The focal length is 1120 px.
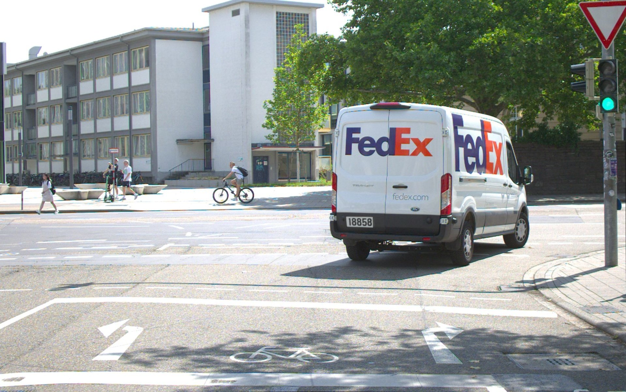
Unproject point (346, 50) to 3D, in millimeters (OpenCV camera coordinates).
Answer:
(1599, -6390, 50776)

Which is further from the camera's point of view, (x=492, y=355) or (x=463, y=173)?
(x=463, y=173)

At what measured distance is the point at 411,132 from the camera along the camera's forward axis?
1685 cm

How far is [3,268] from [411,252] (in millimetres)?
6779

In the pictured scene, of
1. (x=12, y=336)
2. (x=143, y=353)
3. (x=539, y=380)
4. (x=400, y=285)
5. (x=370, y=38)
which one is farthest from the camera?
(x=370, y=38)

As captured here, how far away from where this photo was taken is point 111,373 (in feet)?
27.9

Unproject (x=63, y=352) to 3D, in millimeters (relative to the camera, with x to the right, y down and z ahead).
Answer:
(-2082, 1340, 9392)

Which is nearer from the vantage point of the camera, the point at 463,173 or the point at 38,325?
the point at 38,325

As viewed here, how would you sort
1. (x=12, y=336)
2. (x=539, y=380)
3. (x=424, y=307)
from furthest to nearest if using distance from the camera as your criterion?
(x=424, y=307), (x=12, y=336), (x=539, y=380)

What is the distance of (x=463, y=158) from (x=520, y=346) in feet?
23.3

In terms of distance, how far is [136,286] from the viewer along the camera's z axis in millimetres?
14842

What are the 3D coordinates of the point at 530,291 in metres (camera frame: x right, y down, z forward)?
(2.88, 1.29, 14.65)

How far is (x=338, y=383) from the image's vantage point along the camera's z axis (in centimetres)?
811

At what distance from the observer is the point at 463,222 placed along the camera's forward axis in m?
16.8

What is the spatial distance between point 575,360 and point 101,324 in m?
4.64

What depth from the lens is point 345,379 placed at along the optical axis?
8.30 m

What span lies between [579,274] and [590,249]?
15.7 feet

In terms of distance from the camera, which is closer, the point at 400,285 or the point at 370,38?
the point at 400,285

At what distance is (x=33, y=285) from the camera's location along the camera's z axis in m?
15.5

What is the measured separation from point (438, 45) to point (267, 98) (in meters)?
30.9

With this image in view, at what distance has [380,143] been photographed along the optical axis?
17.1 m

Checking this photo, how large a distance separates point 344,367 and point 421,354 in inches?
36.5

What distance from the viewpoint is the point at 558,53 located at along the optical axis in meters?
43.3
